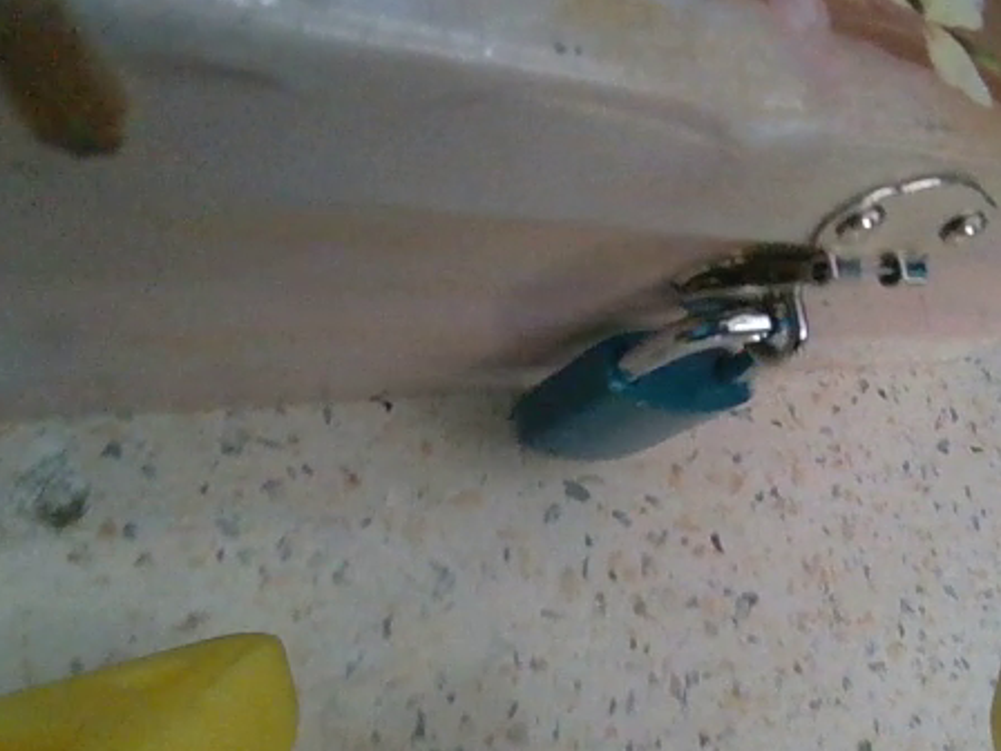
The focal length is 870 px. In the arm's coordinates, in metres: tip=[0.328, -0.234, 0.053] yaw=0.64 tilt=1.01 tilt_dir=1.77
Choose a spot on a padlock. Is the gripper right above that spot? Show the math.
Padlock: at (642, 387)
Going straight down, the gripper lands at: (484, 696)
Error right in the image: about 0.002 m
Error up in the image: about 0.037 m
Image right, in the arm's axes = (cos(yaw), sin(yaw)) = (cos(0.64), sin(0.64)) = (0.802, 0.597)
Image up, in the arm's axes = (-sin(yaw), cos(yaw)) = (-0.597, 0.802)
Move = error right * image right + error up * image up = 0.002 * (0.802, 0.597) + 0.037 * (-0.597, 0.802) = (-0.020, 0.031) m
Target = tip + move = (0.328, -0.234) + (-0.020, 0.031) = (0.308, -0.203) m
Distance to move = sqrt((-0.020)^2 + 0.031^2) = 0.037 m
Lined up (within 0.02 m)? 0.037 >= 0.02, so no
